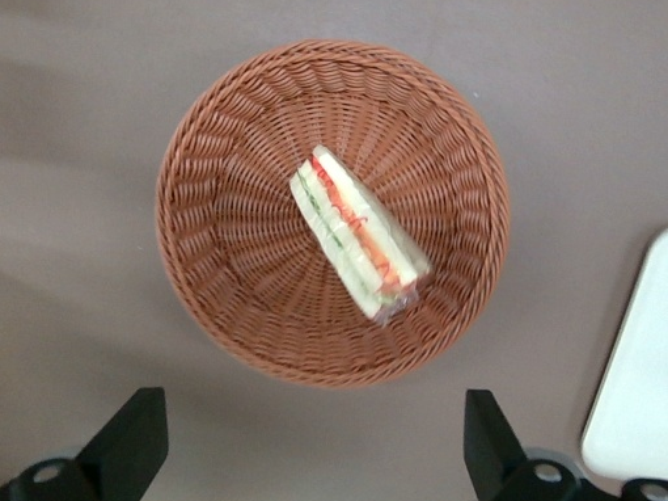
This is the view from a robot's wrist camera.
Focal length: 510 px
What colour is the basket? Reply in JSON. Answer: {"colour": "brown"}
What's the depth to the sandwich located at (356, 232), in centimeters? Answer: 37.5 cm
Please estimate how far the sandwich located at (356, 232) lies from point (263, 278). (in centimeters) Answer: 14.2 cm
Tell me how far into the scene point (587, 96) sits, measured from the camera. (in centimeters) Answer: 43.1 cm
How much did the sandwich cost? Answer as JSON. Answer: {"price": null, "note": "can't tell from the photo"}
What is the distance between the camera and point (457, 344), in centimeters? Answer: 49.9 cm
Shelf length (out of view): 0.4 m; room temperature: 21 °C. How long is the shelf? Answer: The shelf is 0.4 m long.
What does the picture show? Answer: A wrapped sandwich sits in a round woven basket on a grey surface, with two black gripper fingers at the bottom and part of a white object at the right.
